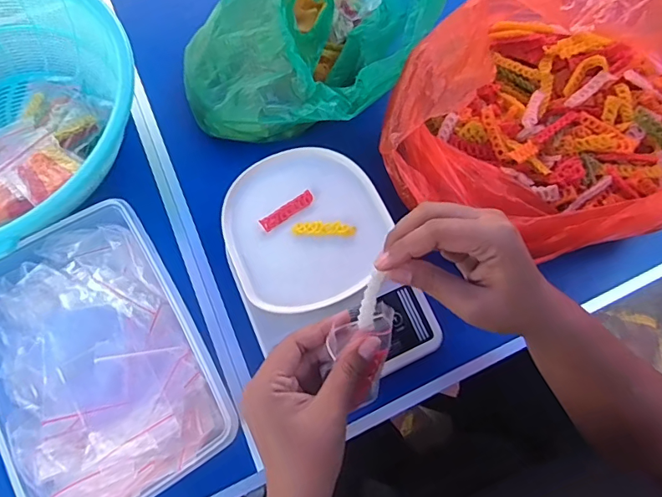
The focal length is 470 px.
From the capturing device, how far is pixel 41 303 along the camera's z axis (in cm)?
41.6

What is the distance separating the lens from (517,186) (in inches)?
16.62

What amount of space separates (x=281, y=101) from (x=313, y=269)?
0.571 feet

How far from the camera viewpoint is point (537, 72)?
1.562 ft

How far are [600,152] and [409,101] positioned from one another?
0.192m

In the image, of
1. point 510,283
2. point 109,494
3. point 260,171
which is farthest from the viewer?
point 260,171

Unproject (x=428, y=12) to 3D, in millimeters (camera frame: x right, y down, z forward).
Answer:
(93, -226, 424)

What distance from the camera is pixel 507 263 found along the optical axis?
295 mm

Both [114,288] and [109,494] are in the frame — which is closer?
[109,494]

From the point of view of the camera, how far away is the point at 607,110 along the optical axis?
441mm

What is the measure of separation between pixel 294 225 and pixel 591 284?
0.297 m

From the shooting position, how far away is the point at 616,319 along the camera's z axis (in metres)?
1.095

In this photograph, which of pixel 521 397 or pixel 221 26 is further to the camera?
pixel 521 397

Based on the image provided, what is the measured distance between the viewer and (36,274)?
1.355 ft

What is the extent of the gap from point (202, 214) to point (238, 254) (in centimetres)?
8.8

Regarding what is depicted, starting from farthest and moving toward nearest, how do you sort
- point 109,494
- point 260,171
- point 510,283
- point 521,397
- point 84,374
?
point 521,397 → point 260,171 → point 84,374 → point 109,494 → point 510,283

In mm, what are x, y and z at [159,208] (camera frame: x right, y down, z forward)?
(-179, -43, 489)

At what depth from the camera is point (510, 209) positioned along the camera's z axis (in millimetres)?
420

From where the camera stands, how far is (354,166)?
460 mm

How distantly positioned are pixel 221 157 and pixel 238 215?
107 mm

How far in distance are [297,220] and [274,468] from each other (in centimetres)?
21.5

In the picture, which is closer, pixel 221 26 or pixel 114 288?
pixel 114 288

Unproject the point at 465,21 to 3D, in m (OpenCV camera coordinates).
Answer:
(0.112, -0.190, 0.368)
